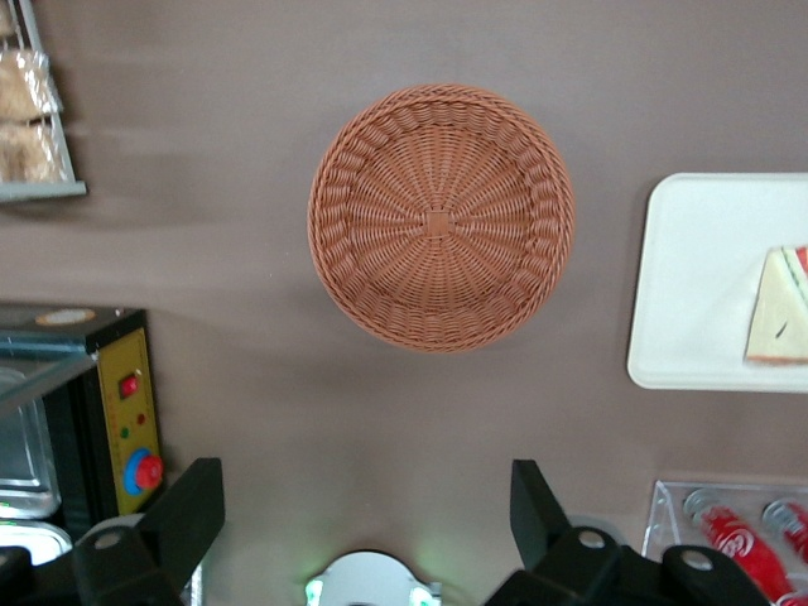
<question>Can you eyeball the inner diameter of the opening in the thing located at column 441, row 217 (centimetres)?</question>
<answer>roughly 27.5 cm</answer>
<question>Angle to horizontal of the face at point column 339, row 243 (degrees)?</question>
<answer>roughly 55 degrees</answer>
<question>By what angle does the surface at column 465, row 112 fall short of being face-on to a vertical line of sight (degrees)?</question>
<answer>roughly 64 degrees</answer>
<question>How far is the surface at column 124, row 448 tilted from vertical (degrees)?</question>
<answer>roughly 1 degree</answer>
